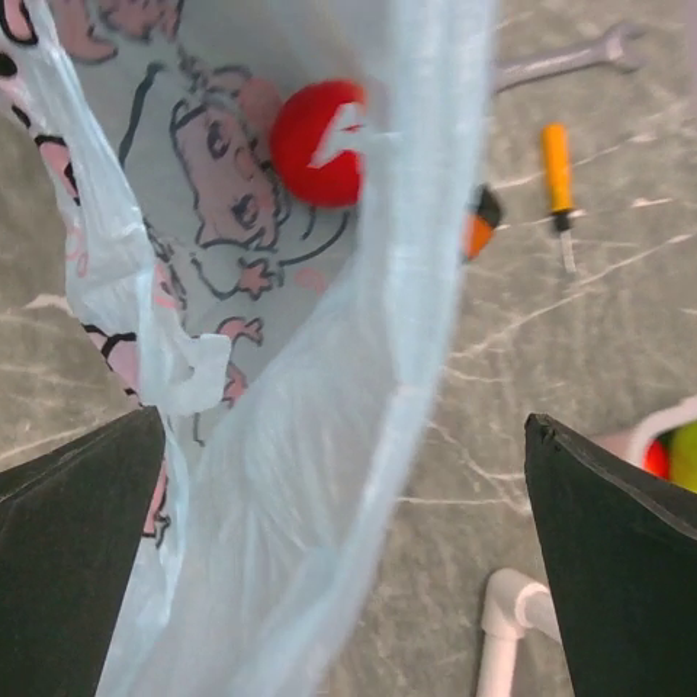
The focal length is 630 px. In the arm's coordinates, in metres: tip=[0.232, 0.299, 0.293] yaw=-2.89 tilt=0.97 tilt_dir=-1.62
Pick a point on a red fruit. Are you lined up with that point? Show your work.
Red fruit: at (317, 141)
Where the gripper would land, going straight down: (184, 388)
Error right in the picture ≈ 0.068 m
Error up in the picture ≈ 0.152 m
Picture right, in the arm's axes = (cos(yaw), sin(yaw)) = (cos(-2.89), sin(-2.89)) = (-0.969, -0.249)
Picture up, in the arm's axes = (-sin(yaw), cos(yaw)) = (0.249, -0.969)
Move = error right × picture right + error up × picture up = 0.068 × (-0.969, -0.249) + 0.152 × (0.249, -0.969) = (-0.028, -0.164) m
New position = tip + move = (0.232, 0.299) + (-0.028, -0.164) = (0.204, 0.135) m
Distance to move = √((-0.028)² + (-0.164)²) = 0.166 m
Lined up (within 0.02 m)? 0.166 ≥ 0.02, so no
